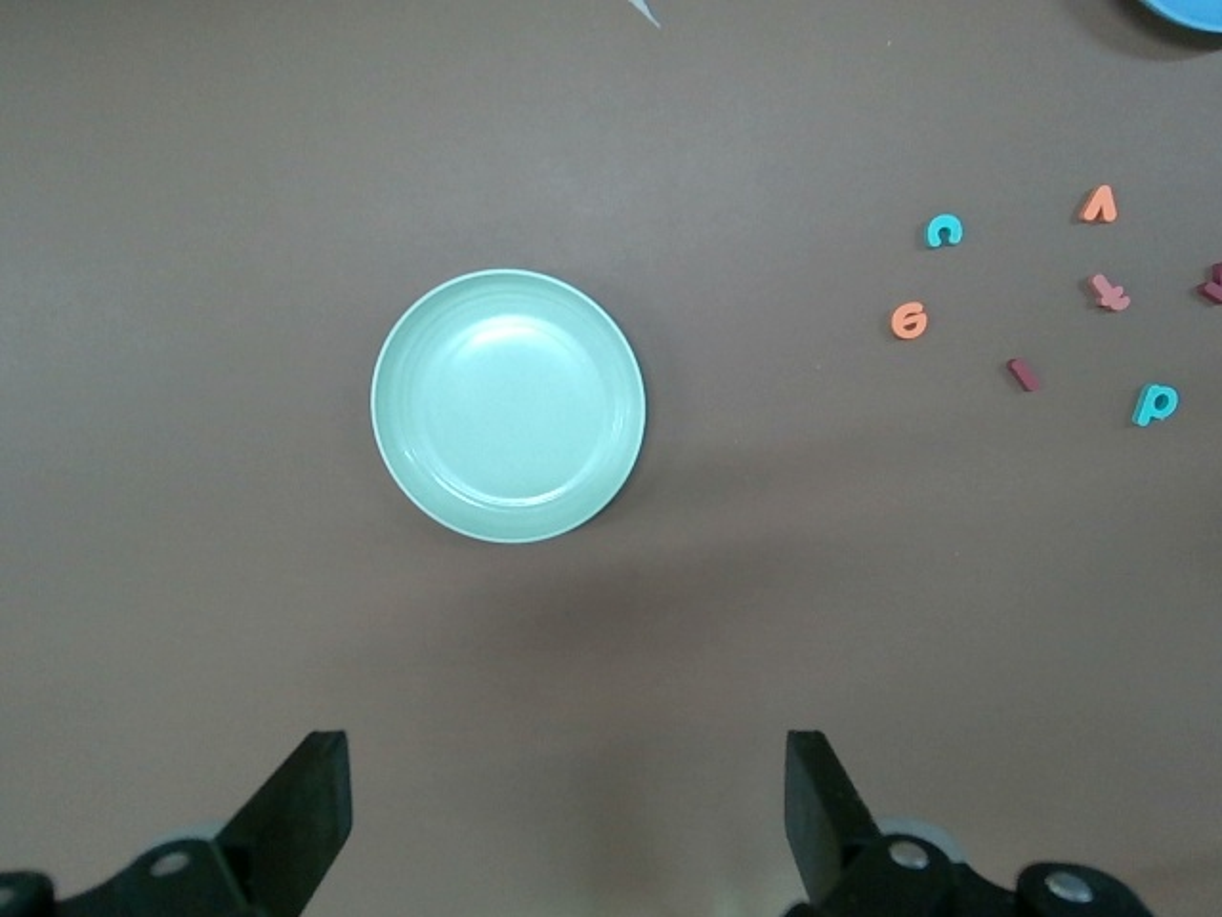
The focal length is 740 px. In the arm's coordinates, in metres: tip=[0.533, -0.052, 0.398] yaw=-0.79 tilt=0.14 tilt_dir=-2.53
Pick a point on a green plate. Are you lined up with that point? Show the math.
Green plate: at (506, 400)
Spot straight below the gripper: (614, 432)
Error right in the image ≈ -0.079 m
Error up in the image ≈ 0.025 m
Image right, in the arm's axes = (cos(yaw), sin(yaw)) = (cos(-0.79), sin(-0.79)) = (0.704, -0.710)
Image up, in the arm's axes = (-sin(yaw), cos(yaw)) = (0.710, 0.704)
Move = error right * image right + error up * image up = -0.079 * (0.704, -0.710) + 0.025 * (0.710, 0.704) = (-0.038, 0.074) m
New position = tip + move = (0.533, -0.052) + (-0.038, 0.074) = (0.495, 0.022) m
Distance to move = sqrt((-0.038)^2 + 0.074^2) = 0.083 m
Lined up (within 0.02 m)? 0.083 >= 0.02, so no
